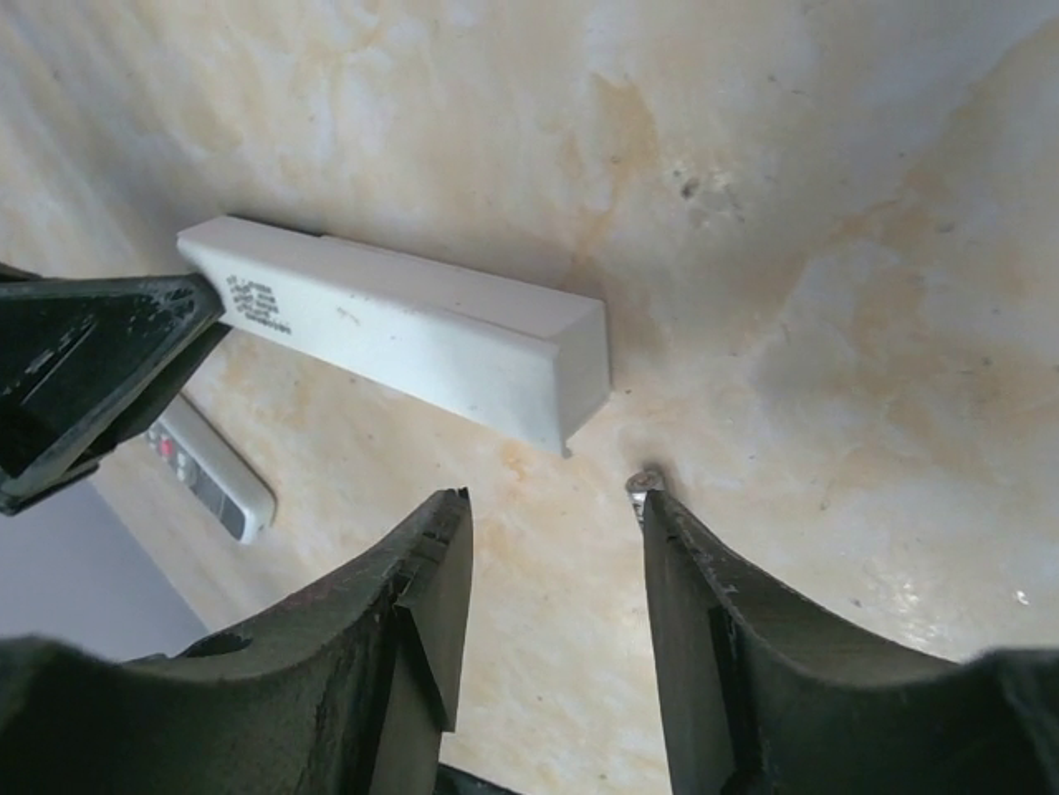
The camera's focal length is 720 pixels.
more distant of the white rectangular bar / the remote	The remote.
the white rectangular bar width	3 centimeters.
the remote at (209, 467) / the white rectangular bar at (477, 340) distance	26 centimeters.
